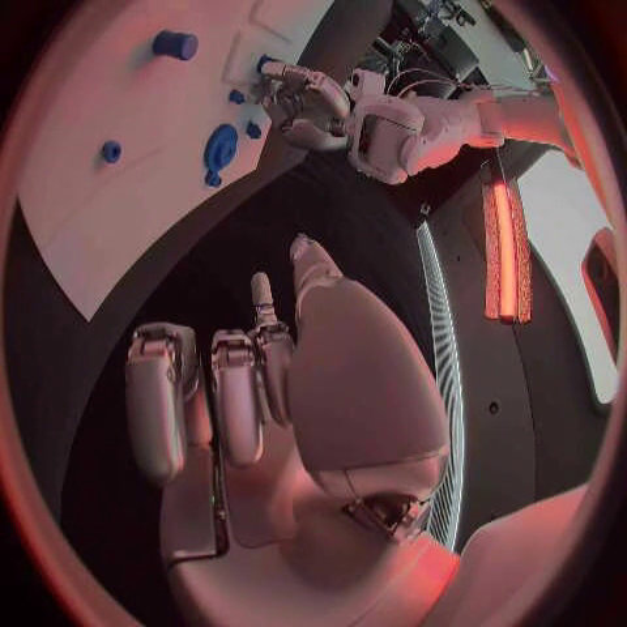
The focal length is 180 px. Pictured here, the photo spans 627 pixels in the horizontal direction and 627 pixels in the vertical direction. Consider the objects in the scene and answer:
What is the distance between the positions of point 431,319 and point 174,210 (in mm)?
2009

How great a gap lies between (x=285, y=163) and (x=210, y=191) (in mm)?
393

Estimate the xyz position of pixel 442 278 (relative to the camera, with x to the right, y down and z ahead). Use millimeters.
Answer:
(1532, -318, 1665)

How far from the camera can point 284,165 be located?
53.3cm

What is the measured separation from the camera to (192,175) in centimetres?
18.5

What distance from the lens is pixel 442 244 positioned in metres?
1.874

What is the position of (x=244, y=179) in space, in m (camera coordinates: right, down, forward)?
(-0.151, -0.254, 0.357)

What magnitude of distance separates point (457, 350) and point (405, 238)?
50.04 inches

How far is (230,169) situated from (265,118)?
105mm

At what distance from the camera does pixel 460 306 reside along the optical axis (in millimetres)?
1341

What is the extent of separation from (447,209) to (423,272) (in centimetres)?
111.2

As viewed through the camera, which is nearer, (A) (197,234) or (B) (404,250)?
(A) (197,234)

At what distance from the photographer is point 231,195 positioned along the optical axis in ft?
1.146

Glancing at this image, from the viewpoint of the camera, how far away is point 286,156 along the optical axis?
1.617 feet

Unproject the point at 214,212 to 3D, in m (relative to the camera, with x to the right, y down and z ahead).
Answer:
(-0.200, -0.174, 0.323)

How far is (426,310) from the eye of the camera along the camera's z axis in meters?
1.556

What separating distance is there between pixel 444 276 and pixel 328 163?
5.275 ft

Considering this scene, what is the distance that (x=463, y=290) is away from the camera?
1379 mm

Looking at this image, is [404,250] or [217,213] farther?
[404,250]

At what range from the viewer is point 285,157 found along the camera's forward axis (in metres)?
0.491
